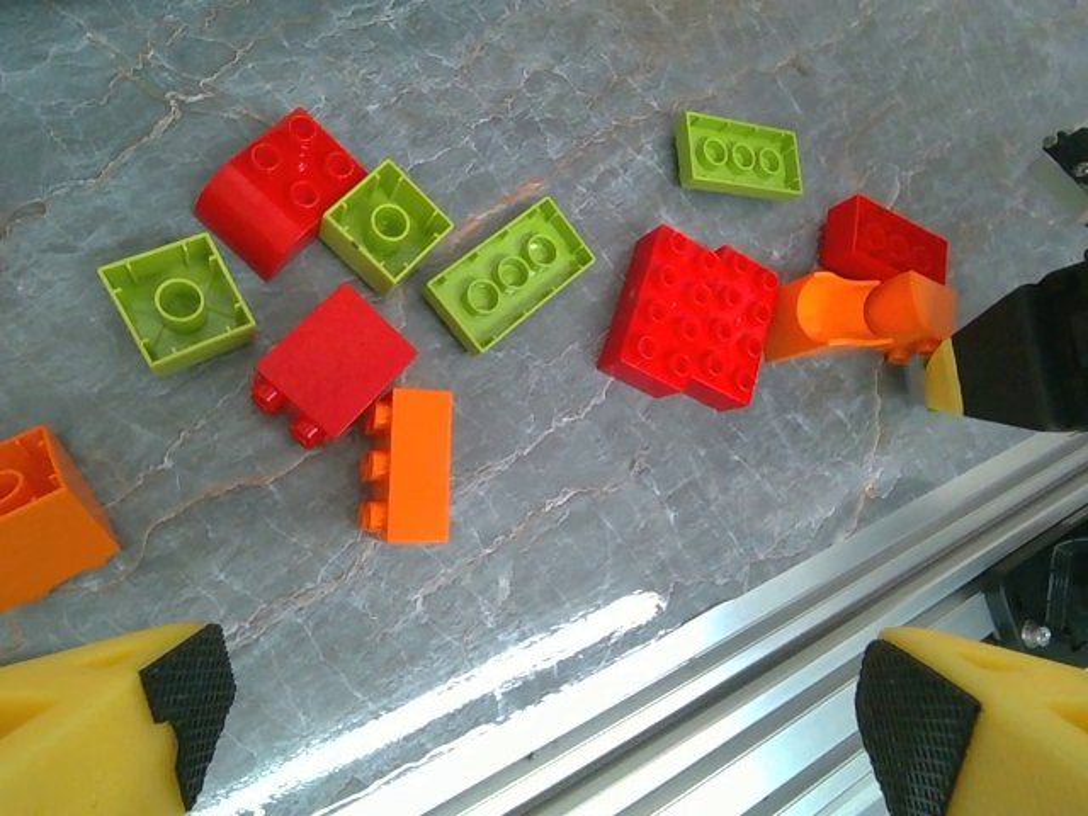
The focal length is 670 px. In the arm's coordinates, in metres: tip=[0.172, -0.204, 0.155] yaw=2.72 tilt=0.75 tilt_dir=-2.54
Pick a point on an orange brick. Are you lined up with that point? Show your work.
Orange brick: at (410, 424)
Spot straight below the gripper: (359, 579)
Offset right in the picture: about 0.009 m
Offset up in the picture: about 0.049 m
Picture right, in the arm's axes = (cos(yaw), sin(yaw)) = (cos(2.72), sin(2.72)) = (-0.912, 0.409)
Picture up, in the arm's axes = (-sin(yaw), cos(yaw)) = (-0.409, -0.912)
Move = offset right * picture right + offset up * picture up = 0.009 * (-0.912, 0.409) + 0.049 * (-0.409, -0.912) = (-0.028, -0.041) m
Goal = tip + move = (0.172, -0.204) + (-0.028, -0.041) = (0.144, -0.245) m
Length of the move = sqrt((-0.028)^2 + (-0.041)^2) = 0.050 m
Lined up (within 0.02 m)? 0.050 >= 0.02, so no
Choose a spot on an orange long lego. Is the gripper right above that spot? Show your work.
Orange long lego: at (901, 315)
Spot straight below the gripper: (359, 579)
Offset right in the picture: about 0.237 m
Offset up in the picture: about 0.112 m
Picture right, in the arm's axes = (cos(yaw), sin(yaw)) = (cos(2.72), sin(2.72)) = (-0.912, 0.409)
Picture up, in the arm's axes = (-sin(yaw), cos(yaw)) = (-0.409, -0.912)
Move = offset right * picture right + offset up * picture up = 0.237 * (-0.912, 0.409) + 0.112 * (-0.409, -0.912) = (-0.262, -0.005) m
Goal = tip + move = (0.172, -0.204) + (-0.262, -0.005) = (-0.090, -0.209) m
Length of the move = sqrt((-0.262)^2 + (-0.005)^2) = 0.262 m
Lined up (within 0.02 m)? 0.262 >= 0.02, so no
